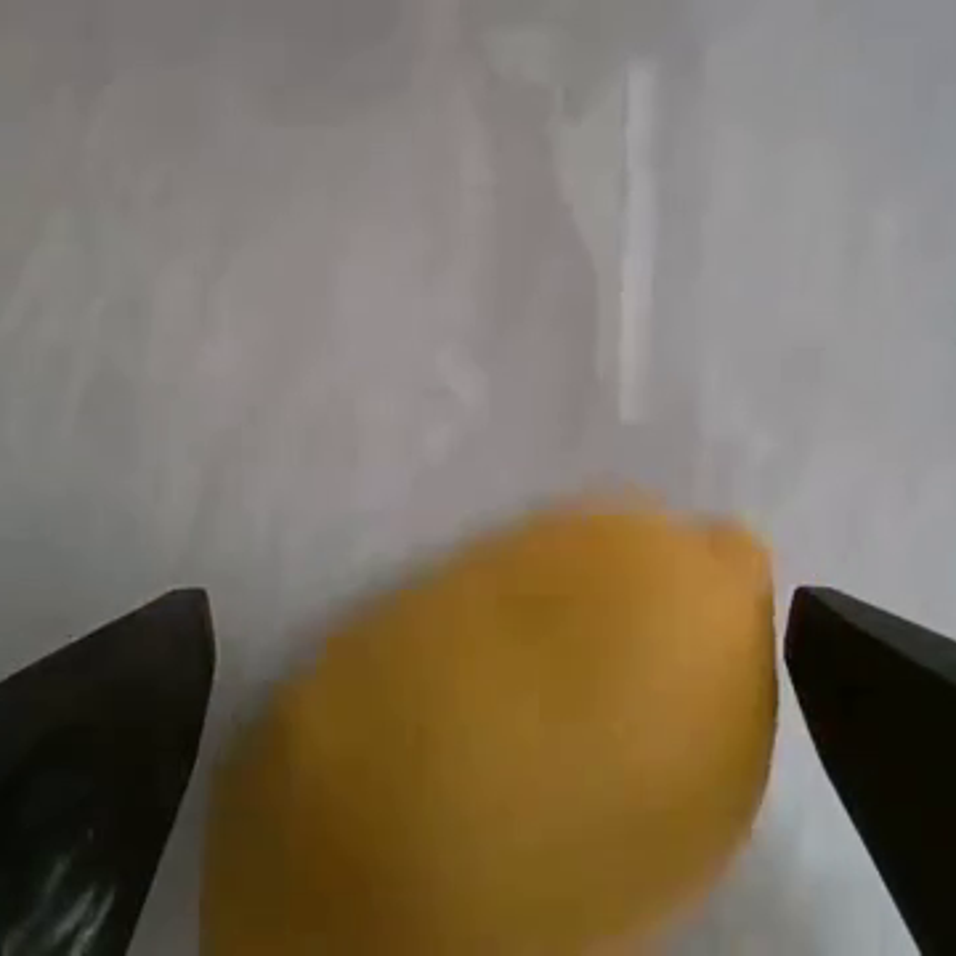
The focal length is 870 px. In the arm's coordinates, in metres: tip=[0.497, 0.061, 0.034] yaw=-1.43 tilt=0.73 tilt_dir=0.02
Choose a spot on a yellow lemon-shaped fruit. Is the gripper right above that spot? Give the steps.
Yellow lemon-shaped fruit: pixel (489, 718)
Going straight down, the gripper lands at: (505, 637)
Error right in the image ~ -0.003 m
Error up in the image ~ -0.011 m
Image right, in the arm's axes = (cos(yaw), sin(yaw)) = (cos(-1.43), sin(-1.43)) = (0.140, -0.990)
Image up, in the arm's axes = (-sin(yaw), cos(yaw)) = (0.990, 0.140)
Move = error right * image right + error up * image up = -0.003 * (0.140, -0.990) + (-0.011) * (0.990, 0.140) = (-0.011, 0.001) m
Goal = tip + move = (0.497, 0.061) + (-0.011, 0.001) = (0.486, 0.062) m
Length of the move = sqrt((-0.011)**2 + 0.001**2) = 0.011 m
Lined up (within 0.02 m)? 0.011 < 0.02, so yes
